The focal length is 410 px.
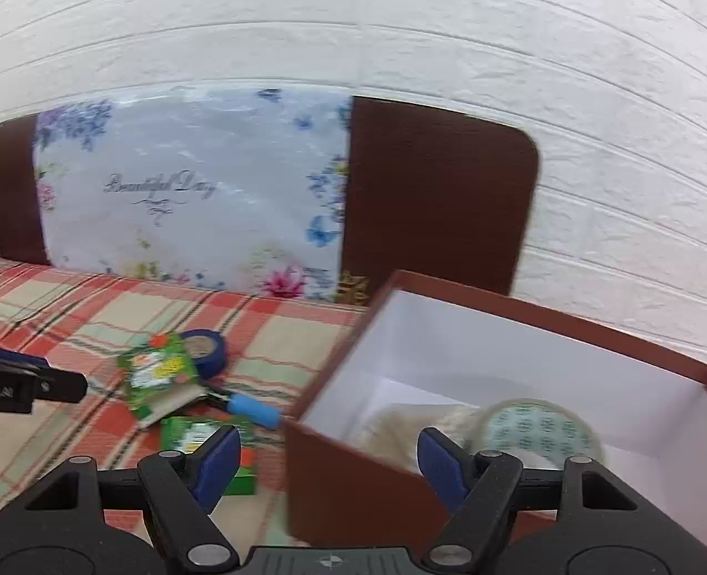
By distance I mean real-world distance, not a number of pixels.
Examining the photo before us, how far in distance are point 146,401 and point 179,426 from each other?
0.037 metres

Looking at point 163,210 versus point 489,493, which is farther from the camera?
point 163,210

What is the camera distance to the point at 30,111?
1.481 feet

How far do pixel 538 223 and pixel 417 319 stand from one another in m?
0.230

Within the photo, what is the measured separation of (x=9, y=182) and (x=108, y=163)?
24.4 cm

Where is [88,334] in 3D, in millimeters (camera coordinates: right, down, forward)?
(-269, 42, 357)

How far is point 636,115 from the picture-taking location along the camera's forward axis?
367 millimetres

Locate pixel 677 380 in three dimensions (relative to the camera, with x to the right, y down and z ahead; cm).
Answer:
(25.3, 6.2, 24.1)

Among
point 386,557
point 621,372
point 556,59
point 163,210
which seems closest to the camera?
point 386,557

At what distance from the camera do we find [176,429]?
24.9 centimetres

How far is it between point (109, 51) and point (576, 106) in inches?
22.72

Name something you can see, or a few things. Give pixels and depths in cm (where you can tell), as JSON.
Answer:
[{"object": "cream cloth", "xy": [407, 433]}, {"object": "clear tape roll", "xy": [534, 433]}, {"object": "packets", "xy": [160, 372], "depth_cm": 28.3}, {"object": "brown box", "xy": [346, 478], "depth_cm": 15.9}, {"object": "floral plastic cover", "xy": [196, 194], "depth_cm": 45.5}]

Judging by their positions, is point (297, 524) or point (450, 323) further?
point (450, 323)

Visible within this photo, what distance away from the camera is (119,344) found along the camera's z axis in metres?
0.350

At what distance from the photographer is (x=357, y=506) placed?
16.7 cm

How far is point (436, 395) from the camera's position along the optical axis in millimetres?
335

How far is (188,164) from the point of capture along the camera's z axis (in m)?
0.442

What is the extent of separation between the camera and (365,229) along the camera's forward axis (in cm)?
44.9
